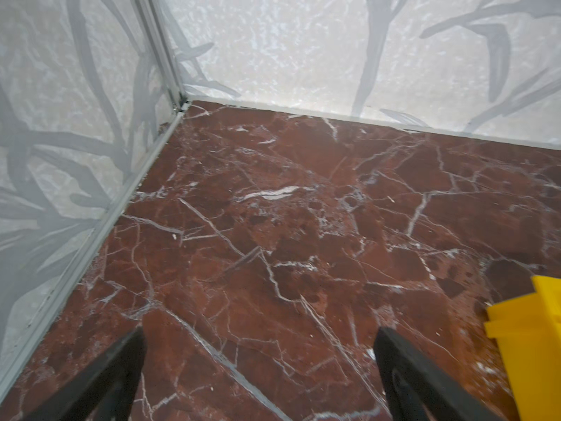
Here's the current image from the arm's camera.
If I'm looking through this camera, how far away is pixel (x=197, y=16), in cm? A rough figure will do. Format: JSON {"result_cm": 40}
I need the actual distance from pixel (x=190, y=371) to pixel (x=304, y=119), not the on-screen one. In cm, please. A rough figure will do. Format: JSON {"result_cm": 41}
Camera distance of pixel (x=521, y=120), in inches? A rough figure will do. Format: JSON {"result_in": 17}
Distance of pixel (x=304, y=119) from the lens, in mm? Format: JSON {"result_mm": 458}
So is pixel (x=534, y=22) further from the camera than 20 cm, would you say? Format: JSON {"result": true}
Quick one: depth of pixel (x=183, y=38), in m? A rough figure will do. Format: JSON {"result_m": 0.43}
